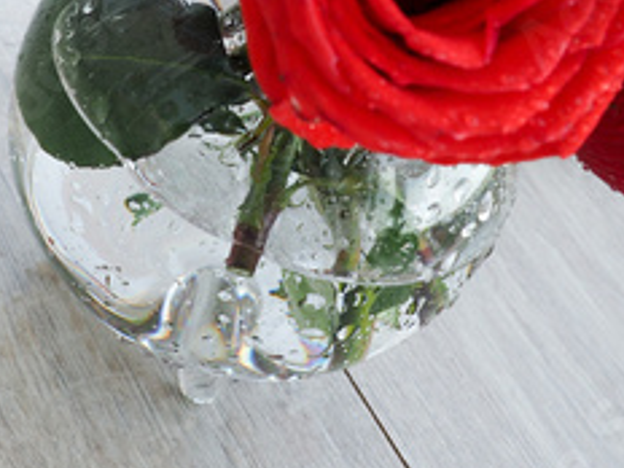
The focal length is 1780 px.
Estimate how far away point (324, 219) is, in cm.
35.0
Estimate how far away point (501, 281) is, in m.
0.483
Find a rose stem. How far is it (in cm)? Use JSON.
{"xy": [262, 197], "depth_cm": 34.9}
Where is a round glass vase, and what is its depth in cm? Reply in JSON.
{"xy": [221, 176], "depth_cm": 35.3}
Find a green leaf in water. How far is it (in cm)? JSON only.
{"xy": [49, 84], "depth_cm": 36.5}
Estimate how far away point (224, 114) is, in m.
0.342
